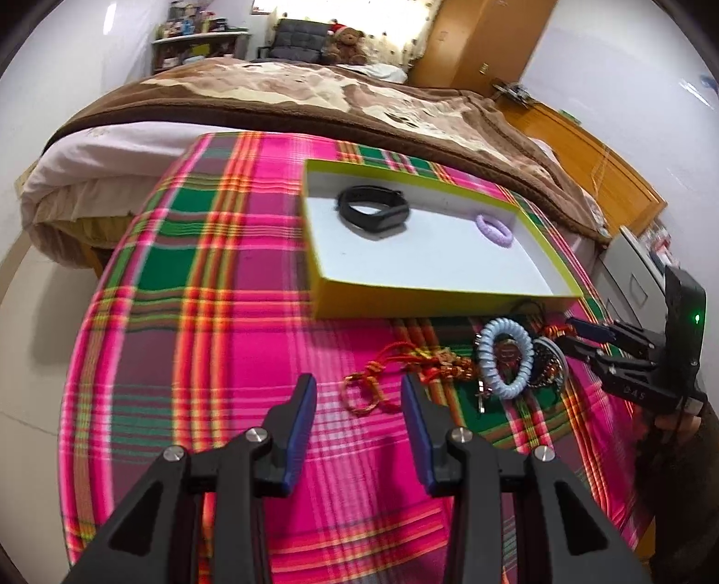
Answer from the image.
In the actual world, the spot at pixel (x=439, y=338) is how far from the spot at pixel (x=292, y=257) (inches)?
Just about 4.5 in.
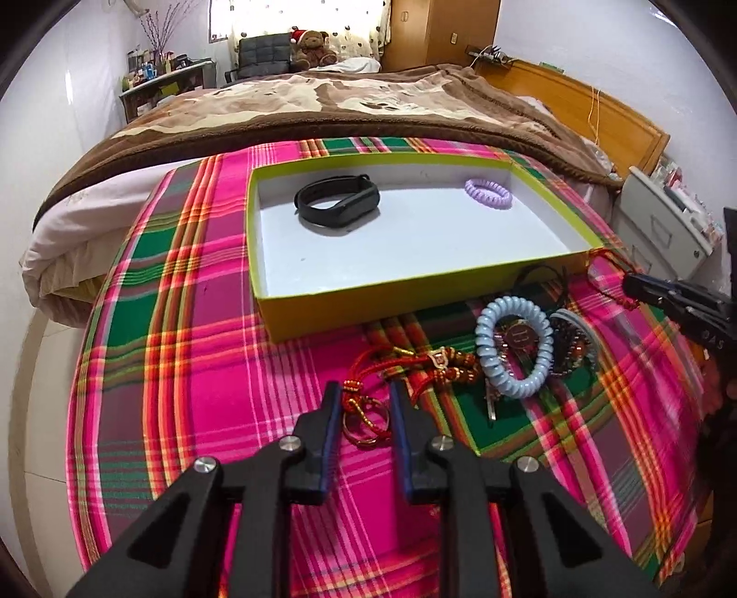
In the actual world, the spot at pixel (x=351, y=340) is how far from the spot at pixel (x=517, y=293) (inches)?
Just about 4.8 in.
